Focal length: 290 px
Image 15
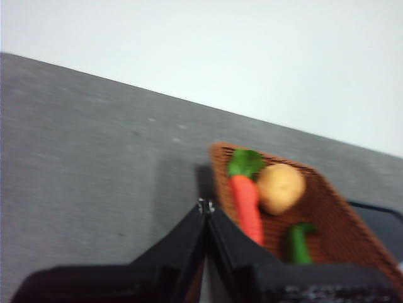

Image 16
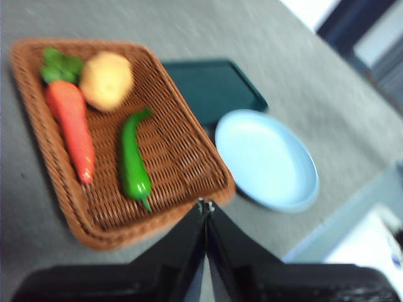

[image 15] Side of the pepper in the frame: right.
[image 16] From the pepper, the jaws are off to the right as seen in the photo.
